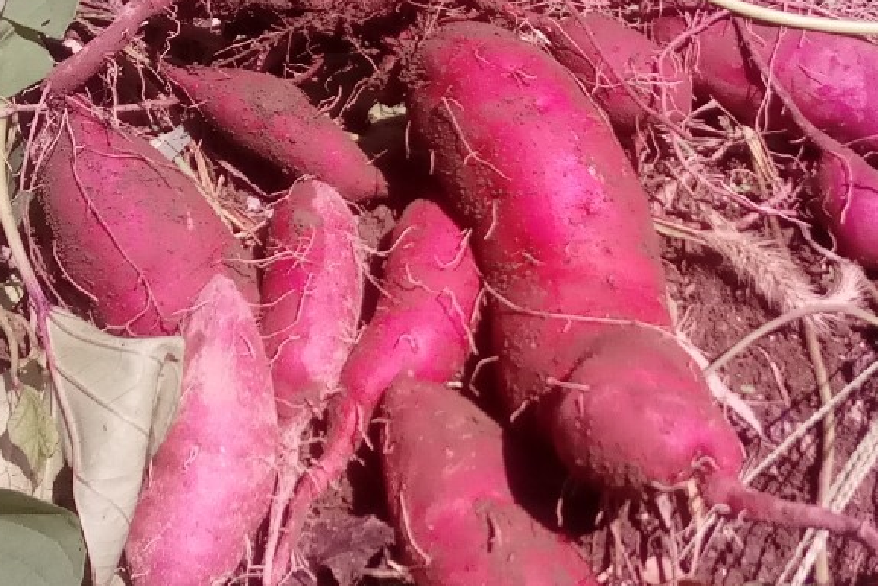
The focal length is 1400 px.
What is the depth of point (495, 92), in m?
0.579
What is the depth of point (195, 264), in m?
0.589
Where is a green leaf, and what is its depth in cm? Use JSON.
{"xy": [111, 425], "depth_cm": 54.4}
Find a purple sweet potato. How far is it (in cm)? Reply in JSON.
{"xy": [562, 257], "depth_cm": 56.4}
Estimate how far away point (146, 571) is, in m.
0.550
